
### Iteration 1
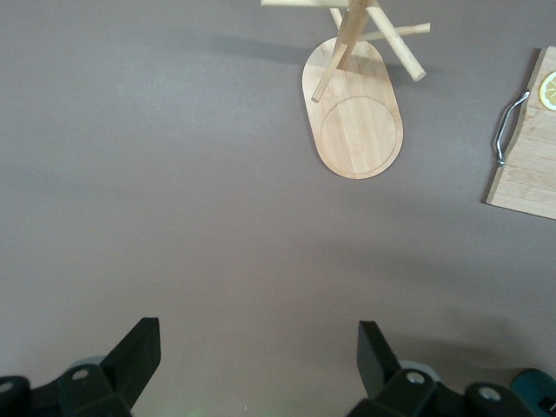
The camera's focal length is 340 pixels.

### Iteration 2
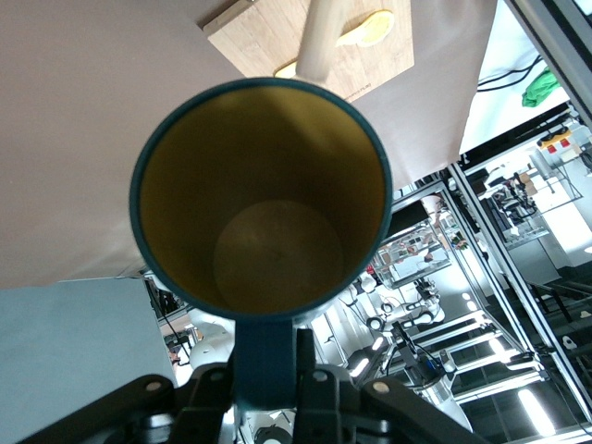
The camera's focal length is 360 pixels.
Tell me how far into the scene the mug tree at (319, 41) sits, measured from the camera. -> approx. 260 millimeters
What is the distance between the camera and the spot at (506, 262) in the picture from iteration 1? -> approx. 564 millimeters
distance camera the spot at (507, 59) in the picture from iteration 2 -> approx. 823 millimeters
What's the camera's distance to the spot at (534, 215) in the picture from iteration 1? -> approx. 536 millimeters
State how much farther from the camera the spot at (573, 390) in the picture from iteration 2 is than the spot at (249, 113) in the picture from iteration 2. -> approx. 1190 millimeters
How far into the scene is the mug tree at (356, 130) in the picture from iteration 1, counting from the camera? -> approx. 532 millimeters
